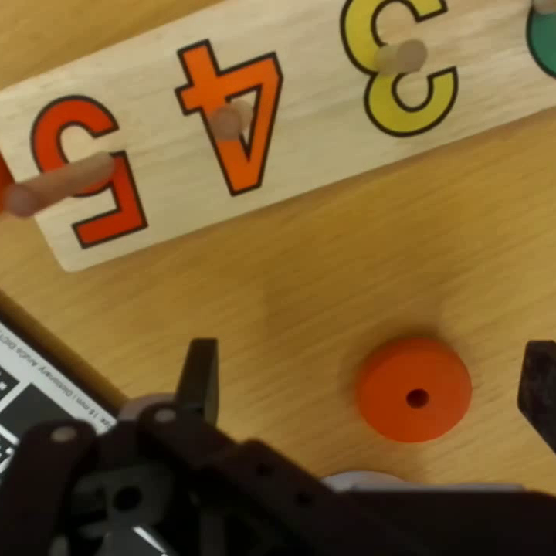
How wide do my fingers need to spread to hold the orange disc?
The orange disc: about 3.8 cm.

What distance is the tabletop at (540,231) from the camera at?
Close to 17.6 cm.

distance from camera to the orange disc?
Maybe 18.4 cm.

